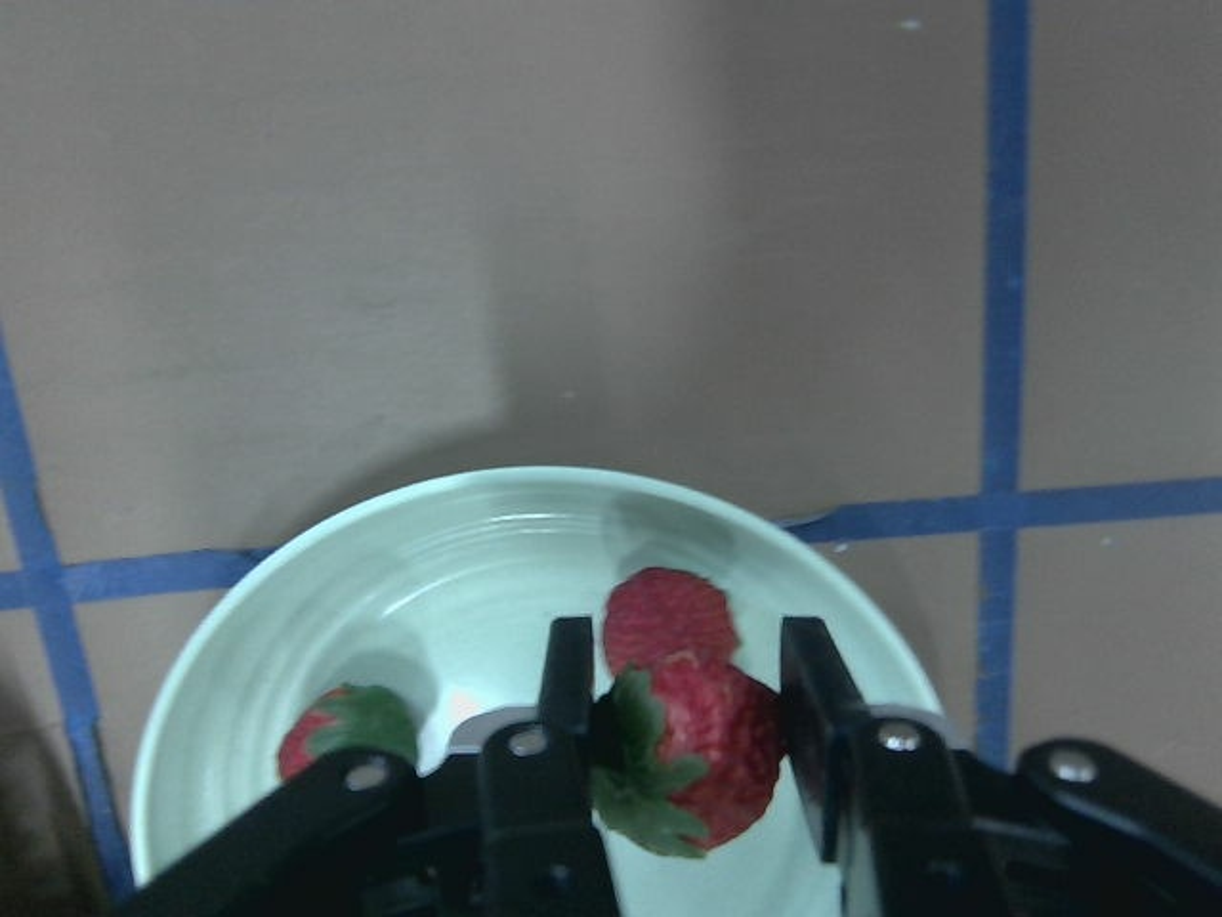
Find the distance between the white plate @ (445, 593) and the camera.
21.5cm
